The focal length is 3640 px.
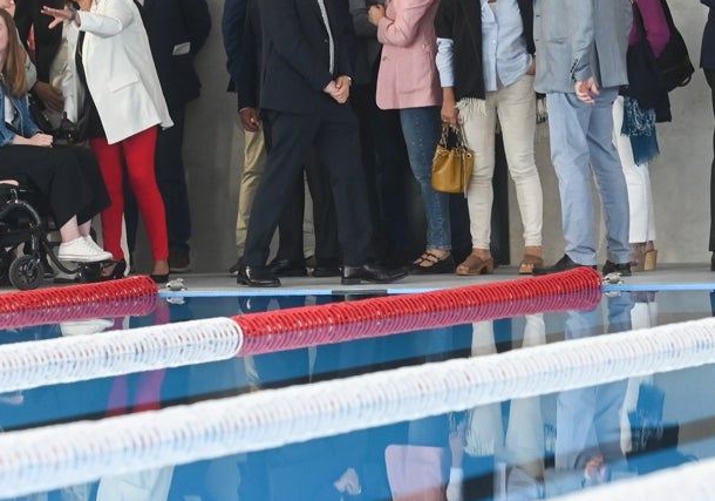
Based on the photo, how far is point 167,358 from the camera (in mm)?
12571

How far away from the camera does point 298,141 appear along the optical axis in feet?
61.9

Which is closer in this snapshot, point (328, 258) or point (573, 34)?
point (573, 34)

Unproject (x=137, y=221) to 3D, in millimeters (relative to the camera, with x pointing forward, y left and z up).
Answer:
(22686, 1372, 183)

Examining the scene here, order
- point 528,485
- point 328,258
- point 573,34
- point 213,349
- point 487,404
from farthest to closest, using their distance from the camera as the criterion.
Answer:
point 328,258
point 573,34
point 213,349
point 487,404
point 528,485

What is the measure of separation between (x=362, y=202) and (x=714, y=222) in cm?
232

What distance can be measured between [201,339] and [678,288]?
17.1 feet

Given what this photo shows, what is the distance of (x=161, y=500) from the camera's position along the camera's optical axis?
7.72 m

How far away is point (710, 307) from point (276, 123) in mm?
3968

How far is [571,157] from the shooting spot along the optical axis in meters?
18.1

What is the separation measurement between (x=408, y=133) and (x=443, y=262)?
32.7 inches

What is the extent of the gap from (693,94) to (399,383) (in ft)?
40.6

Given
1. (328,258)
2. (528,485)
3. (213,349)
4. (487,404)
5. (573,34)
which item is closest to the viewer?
(528,485)

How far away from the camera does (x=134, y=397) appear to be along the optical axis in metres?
10.7

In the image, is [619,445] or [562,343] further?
[562,343]

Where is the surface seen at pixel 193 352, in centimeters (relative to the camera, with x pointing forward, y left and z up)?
(1279, 58, -36)

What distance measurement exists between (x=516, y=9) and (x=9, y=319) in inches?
186

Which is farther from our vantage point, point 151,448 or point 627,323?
point 627,323

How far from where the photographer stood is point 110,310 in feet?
54.3

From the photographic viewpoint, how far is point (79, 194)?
61.6 feet

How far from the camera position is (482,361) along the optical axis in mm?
11140

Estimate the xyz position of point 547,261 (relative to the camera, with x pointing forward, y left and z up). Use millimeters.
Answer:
(23271, -1217, -68)

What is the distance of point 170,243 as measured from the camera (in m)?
22.4
